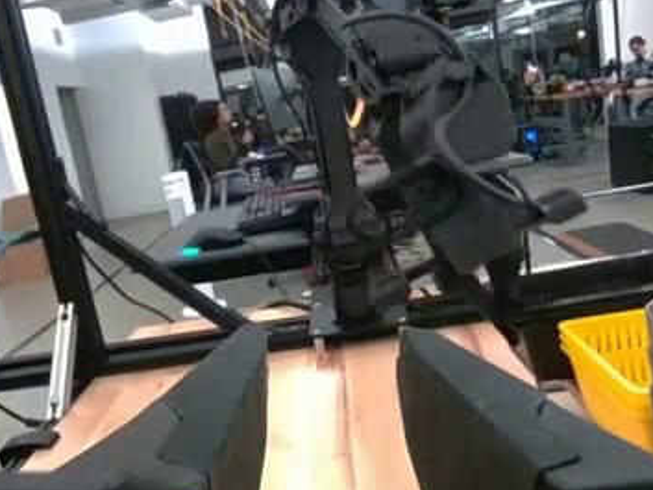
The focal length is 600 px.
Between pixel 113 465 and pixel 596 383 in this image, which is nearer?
pixel 113 465

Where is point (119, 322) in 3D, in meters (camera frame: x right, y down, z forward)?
(-0.327, 0.122, 0.921)

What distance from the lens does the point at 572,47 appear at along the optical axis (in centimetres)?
478.2

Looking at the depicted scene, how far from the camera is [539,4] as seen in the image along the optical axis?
15.539 feet

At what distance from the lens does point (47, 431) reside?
624 mm

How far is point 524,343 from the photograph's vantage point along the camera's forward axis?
1.653ft

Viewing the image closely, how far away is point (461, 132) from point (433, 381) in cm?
35.6

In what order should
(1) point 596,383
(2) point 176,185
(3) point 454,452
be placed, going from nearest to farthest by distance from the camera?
1. (3) point 454,452
2. (1) point 596,383
3. (2) point 176,185

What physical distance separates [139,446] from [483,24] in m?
5.193

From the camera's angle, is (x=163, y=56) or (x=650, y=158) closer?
(x=650, y=158)

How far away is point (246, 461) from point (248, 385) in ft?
0.036

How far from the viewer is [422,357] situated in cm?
9.0

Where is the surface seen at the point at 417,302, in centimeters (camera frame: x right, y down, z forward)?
(12.2, 7.8, 83.1)

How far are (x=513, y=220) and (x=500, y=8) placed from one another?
15.872 ft

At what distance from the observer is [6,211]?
4.837m

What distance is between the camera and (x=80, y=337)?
76.4 cm

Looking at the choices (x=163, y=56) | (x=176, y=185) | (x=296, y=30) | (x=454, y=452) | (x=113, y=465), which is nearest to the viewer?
(x=113, y=465)

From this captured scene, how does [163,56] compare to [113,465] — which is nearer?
[113,465]

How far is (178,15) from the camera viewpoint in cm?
468.0

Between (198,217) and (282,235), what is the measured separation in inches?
17.73

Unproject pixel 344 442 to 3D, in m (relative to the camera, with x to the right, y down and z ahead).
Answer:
(0.016, 0.181, 0.551)

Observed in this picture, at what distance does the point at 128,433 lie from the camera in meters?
0.065

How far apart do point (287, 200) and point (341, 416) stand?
0.760m
